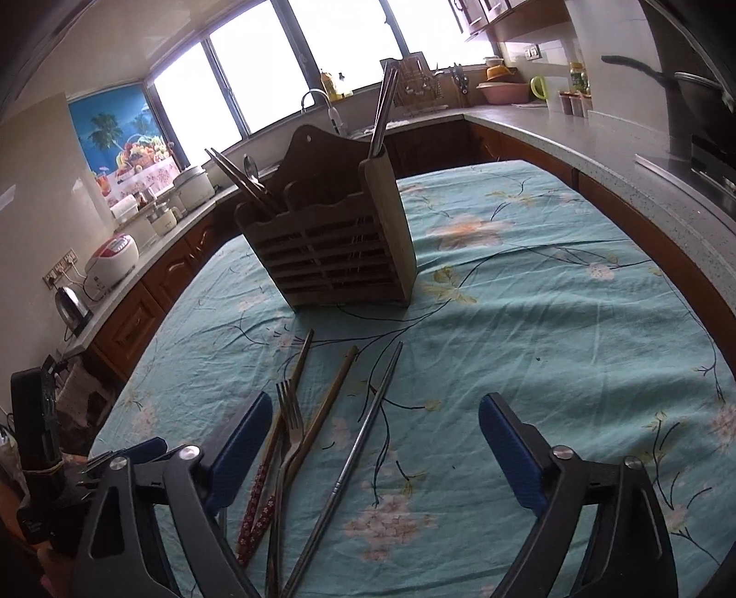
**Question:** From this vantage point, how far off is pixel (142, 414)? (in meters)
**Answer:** 0.256 meters

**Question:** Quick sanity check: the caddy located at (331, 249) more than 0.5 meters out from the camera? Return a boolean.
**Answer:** false

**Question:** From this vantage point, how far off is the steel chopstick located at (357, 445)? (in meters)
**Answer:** 0.167 meters

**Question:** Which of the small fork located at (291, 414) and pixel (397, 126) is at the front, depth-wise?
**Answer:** the small fork located at (291, 414)

